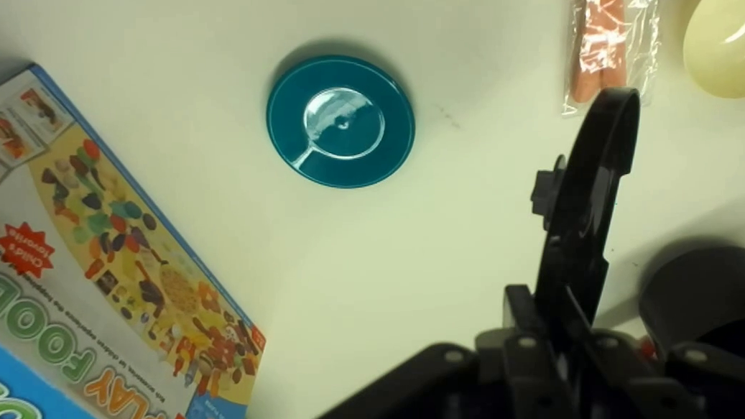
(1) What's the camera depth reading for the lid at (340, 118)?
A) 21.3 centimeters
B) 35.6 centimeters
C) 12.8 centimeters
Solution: B
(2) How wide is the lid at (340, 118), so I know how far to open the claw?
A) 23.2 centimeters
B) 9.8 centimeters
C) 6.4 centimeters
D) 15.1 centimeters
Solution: B
